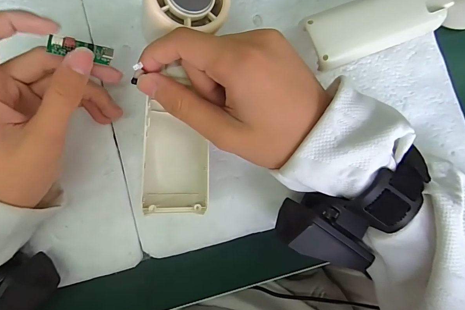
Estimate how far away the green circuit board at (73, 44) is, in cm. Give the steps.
Edge pixels: (46, 42), (113, 56)
True size ≈ 4.5 cm
Size in the image = √((113 - 46)² + (56 - 42)²) = 68 px
Focal length ≈ 310 px
Depth = focal length × true size / size in the image = 310 × 4.5 / 68 = 20.5 cm
